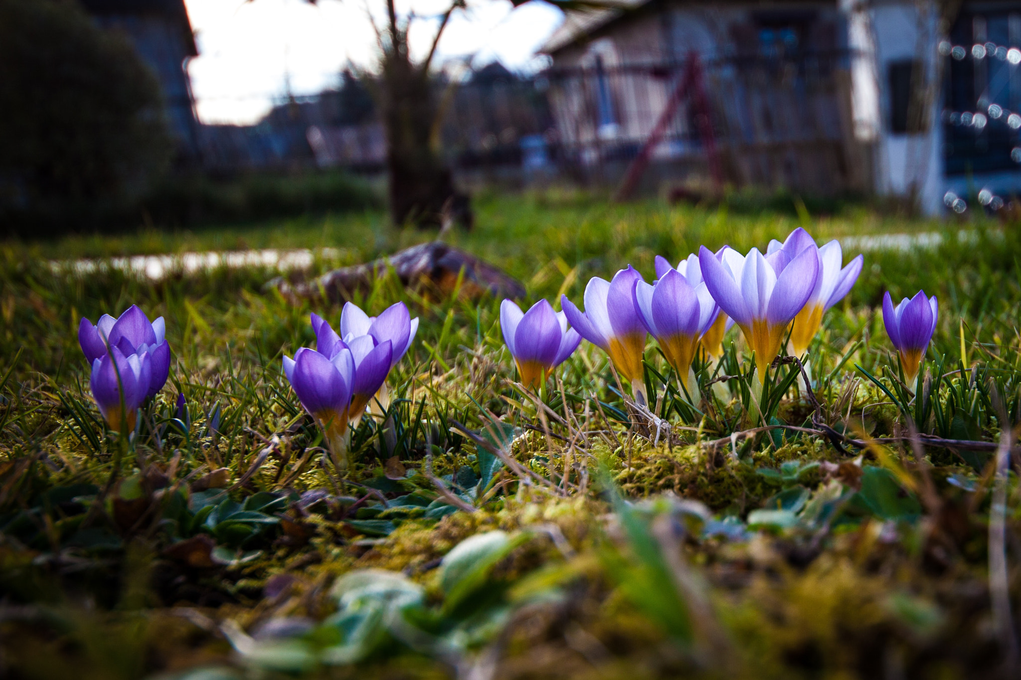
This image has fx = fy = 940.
- the depth at the single crocus bloom @ (x=613, y=324)?
- approx. 0.464 m
- Now determine: the white and purple petal @ (x=724, y=283) or pixel (x=246, y=445), which is farther from the camera?
- pixel (x=246, y=445)
- Depth of the clump of crocus flowers @ (x=716, y=305) from the viewer?
- approx. 0.465 m
- Pixel (x=604, y=301) or pixel (x=773, y=526): which one is farther away from the camera?
- pixel (x=604, y=301)
- Report the depth value at pixel (x=521, y=561).
- approx. 0.350 m
